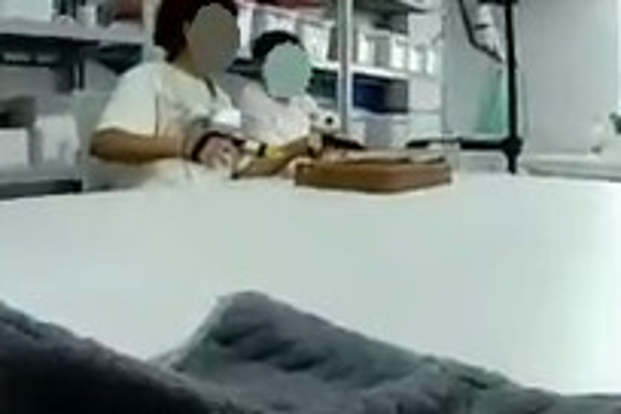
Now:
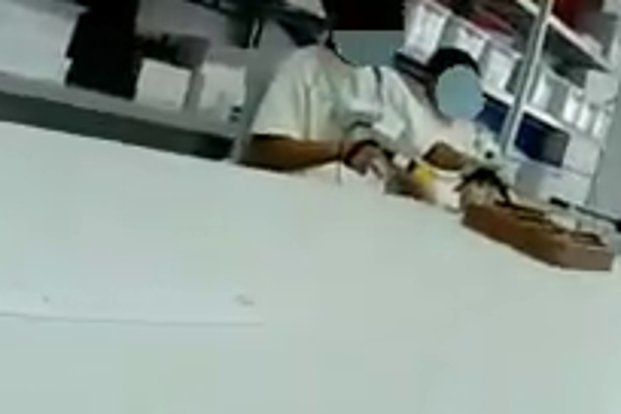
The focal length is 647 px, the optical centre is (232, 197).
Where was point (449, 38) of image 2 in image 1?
[260, 26]
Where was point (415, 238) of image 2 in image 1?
[258, 206]
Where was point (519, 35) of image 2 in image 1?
[329, 3]
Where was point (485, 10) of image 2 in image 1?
out of view
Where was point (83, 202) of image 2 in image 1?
out of view
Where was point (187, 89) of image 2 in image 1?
[28, 147]
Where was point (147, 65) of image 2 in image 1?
out of view
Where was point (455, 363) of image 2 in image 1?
[260, 278]
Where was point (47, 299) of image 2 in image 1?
out of view
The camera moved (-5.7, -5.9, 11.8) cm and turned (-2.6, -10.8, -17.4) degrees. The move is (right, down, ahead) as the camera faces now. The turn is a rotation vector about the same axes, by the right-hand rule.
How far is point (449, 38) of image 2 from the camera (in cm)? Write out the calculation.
Match in image 1: (260, 26)
Lens distortion: too large to triangulate
Estimated depth ≈ 301.4 cm
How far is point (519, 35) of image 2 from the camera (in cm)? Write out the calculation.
Match in image 1: (329, 3)
Lens distortion: too large to triangulate
Estimated depth ≈ 366.2 cm
